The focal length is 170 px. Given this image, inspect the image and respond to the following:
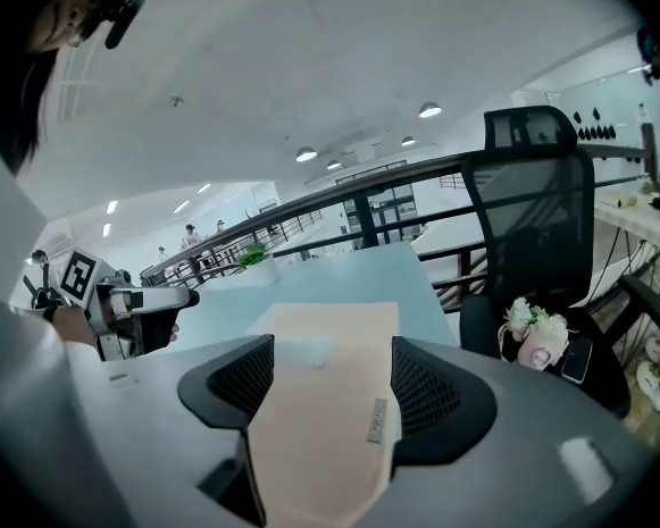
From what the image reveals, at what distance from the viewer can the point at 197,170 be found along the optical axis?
2.121 metres

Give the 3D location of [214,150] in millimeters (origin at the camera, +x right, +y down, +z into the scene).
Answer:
(-2034, -1958, 2251)

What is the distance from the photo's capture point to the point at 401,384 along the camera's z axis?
0.074 m

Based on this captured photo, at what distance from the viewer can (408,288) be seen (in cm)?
33.5

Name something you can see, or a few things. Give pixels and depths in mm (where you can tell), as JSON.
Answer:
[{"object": "folder", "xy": [324, 425]}, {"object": "dark railing", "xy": [341, 192], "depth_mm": 656}]

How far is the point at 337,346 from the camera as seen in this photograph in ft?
0.635

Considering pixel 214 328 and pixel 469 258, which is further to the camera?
pixel 469 258

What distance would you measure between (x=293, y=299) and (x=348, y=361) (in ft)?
1.000

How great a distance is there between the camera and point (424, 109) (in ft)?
7.188

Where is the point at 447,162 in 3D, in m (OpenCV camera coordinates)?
(0.441, -0.373, 0.499)

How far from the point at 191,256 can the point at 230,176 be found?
2.520m

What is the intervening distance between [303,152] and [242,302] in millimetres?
3599

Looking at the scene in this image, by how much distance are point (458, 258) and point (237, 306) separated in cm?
233.0

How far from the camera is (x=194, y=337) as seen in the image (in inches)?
15.73

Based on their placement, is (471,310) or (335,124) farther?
(335,124)

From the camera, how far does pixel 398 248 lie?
1.792 ft

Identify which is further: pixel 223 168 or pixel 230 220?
pixel 230 220

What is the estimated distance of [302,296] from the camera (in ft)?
1.472
